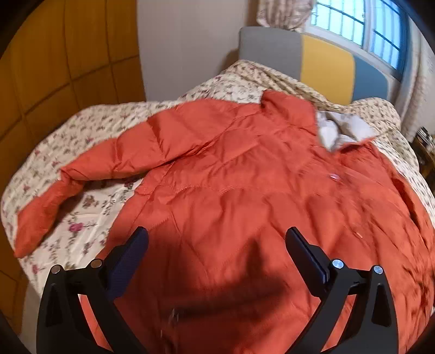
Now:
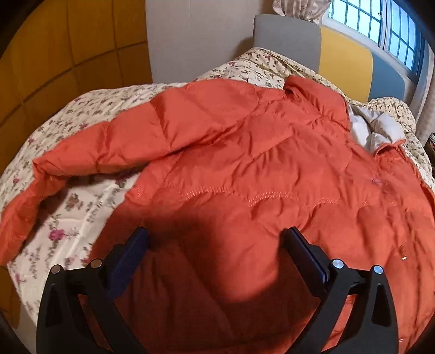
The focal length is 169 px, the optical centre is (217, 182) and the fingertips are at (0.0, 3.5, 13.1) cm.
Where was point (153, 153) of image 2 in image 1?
[153, 163]
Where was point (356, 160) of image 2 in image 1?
[315, 159]
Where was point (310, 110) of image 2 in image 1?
[280, 121]
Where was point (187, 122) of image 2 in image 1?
[177, 139]
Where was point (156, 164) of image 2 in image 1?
[155, 170]
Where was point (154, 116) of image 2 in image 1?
[151, 135]
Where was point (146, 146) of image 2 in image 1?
[148, 157]
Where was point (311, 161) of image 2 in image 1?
[267, 163]
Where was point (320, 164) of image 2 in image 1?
[274, 165]
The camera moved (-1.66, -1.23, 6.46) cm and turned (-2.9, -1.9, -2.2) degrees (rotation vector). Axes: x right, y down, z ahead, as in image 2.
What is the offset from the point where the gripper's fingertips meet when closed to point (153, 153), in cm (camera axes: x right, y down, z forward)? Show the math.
In image 1: (153, 163)
Lens distortion: small
Without the rotation = (153, 163) rotated by (2.9, 1.9, 2.2) degrees = (160, 152)
Shift in x = 160 - 153 = 7 px, too small to triangulate
Estimated depth ≈ 14.9 cm
Right of the camera ≈ -6.1 cm
Down from the camera ≈ -2.7 cm
From the fingertips = (right, down, depth) - fingertips = (-6.1, -2.7, 14.9) - (0.0, 3.5, 13.1) = (-6.1, -6.2, 1.8) cm
If I closed now, would that point be between the fingertips? no
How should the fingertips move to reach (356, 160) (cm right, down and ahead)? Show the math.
In image 1: (315, 159)
Lens distortion: too large to triangulate
Estimated depth ≈ 16.3 cm
Right of the camera ≈ 18.1 cm
Down from the camera ≈ -2.9 cm
From the fingertips = (right, down, depth) - fingertips = (18.1, -2.9, 16.3) - (0.0, 3.5, 13.1) = (18.1, -6.4, 3.2) cm
If I closed now, would that point be between the fingertips? no
